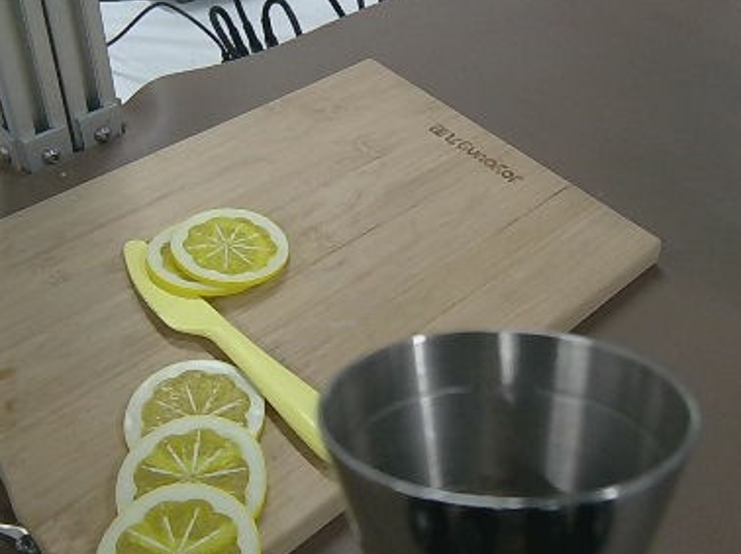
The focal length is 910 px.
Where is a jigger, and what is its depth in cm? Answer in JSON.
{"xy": [508, 464], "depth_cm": 16.5}
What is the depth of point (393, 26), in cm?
67.9
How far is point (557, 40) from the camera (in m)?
0.684
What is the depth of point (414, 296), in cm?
44.9
